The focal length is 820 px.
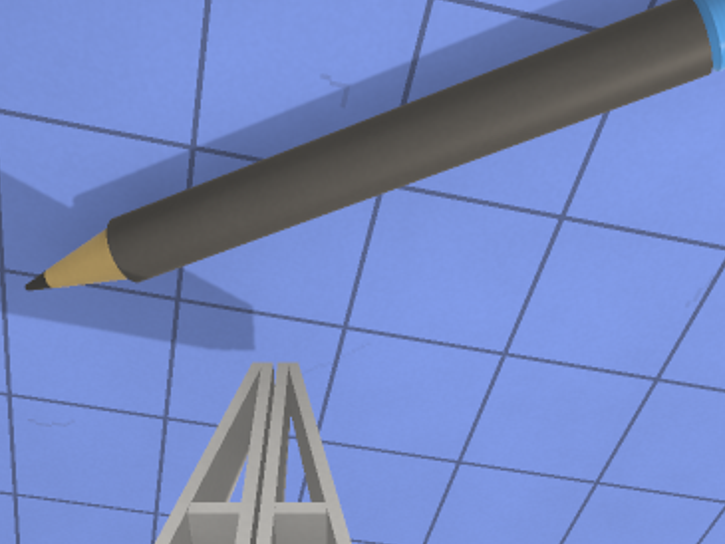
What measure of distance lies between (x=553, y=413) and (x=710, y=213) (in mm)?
43

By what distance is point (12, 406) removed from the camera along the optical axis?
0.453ft

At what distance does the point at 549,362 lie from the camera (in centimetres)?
13.2

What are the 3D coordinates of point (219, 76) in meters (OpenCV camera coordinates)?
(-0.018, -0.025, 0.105)

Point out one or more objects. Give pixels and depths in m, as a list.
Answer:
- pen [449,128]: 0.099 m

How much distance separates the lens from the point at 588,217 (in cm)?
11.7

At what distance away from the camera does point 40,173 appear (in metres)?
0.113

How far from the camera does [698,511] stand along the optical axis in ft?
0.504

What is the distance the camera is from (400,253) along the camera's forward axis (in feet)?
0.394

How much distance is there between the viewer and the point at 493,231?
0.388 ft

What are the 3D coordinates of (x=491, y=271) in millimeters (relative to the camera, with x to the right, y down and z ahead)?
(19, 0, 122)

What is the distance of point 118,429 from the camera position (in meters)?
0.141
